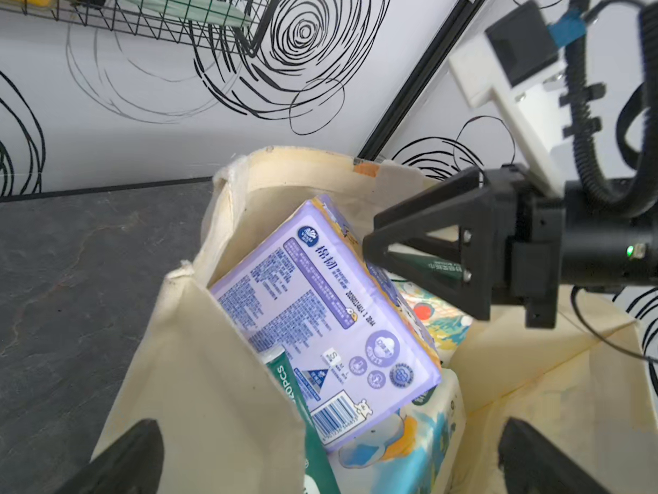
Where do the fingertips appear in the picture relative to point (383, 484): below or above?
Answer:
above
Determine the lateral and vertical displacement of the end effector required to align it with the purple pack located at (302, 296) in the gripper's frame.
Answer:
2.0 cm left, 5.5 cm down
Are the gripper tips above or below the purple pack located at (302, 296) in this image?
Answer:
below
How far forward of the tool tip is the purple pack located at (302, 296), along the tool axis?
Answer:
~12.8 cm
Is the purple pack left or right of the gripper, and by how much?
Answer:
2.0 cm left
